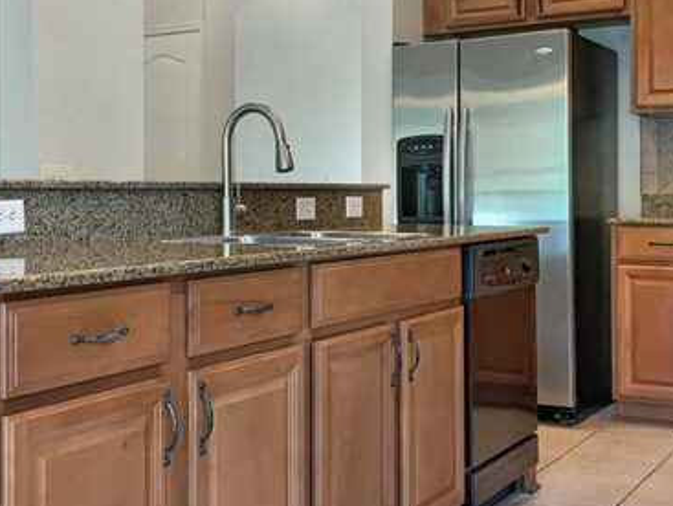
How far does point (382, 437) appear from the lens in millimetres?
2466

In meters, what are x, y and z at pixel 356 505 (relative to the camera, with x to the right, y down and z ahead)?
(0.05, 0.59, 2.35)

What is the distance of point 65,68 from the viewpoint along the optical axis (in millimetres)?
4190

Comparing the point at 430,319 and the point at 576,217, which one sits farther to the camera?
the point at 576,217

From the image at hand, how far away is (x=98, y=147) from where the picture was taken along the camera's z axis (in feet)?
14.4

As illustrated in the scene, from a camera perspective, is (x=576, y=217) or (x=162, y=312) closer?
(x=162, y=312)

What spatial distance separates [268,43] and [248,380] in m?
4.60

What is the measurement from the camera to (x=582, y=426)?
4532 mm

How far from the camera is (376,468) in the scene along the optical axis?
8.02 feet

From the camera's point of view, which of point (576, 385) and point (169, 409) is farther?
point (576, 385)

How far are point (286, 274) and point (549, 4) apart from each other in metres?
3.19

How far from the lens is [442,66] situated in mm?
4706

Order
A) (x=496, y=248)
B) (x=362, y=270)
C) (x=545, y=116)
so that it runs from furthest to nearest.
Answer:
(x=545, y=116), (x=496, y=248), (x=362, y=270)

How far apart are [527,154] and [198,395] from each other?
2998mm

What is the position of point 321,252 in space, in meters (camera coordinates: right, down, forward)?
(-0.03, 0.00, 2.18)

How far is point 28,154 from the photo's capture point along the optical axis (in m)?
4.02

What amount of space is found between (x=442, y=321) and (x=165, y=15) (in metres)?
4.17

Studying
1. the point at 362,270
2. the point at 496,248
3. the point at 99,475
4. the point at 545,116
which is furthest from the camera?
the point at 545,116

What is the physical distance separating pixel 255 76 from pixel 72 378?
5.07 m

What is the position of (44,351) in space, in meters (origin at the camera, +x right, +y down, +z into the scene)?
(-0.42, 0.14, 1.44)

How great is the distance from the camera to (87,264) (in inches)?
64.1

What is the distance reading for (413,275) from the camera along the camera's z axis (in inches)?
103

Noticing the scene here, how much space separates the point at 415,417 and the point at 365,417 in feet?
0.90
